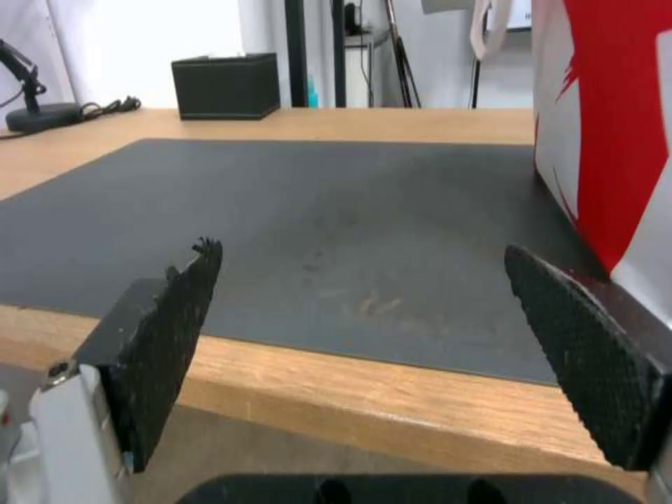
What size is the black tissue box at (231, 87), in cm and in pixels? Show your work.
True span: about 22.6 cm
Edges: (175, 90), (277, 85)
Span in the image = sqrt((277 - 175)^2 + (90 - 85)^2) = 102 px
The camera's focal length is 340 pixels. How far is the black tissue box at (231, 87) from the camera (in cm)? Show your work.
Depth = focal length * true span / span in the image = 340 * 22.6 / 102 = 75.3 cm
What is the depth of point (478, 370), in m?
0.21
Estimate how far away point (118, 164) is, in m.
0.55
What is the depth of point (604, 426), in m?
0.08
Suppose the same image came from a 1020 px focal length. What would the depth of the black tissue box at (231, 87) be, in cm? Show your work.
Depth = focal length * true span / span in the image = 1020 * 22.6 / 102 = 226.0 cm
